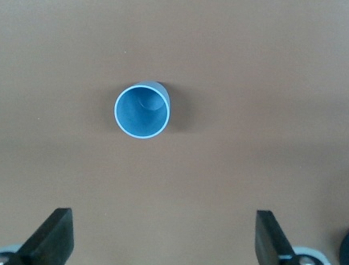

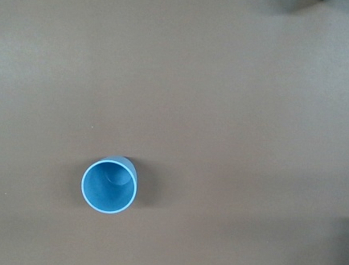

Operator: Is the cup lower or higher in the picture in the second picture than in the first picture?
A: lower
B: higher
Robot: A
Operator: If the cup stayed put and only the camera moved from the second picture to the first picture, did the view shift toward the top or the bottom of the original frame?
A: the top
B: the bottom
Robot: B
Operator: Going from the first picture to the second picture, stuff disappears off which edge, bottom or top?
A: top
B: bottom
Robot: B
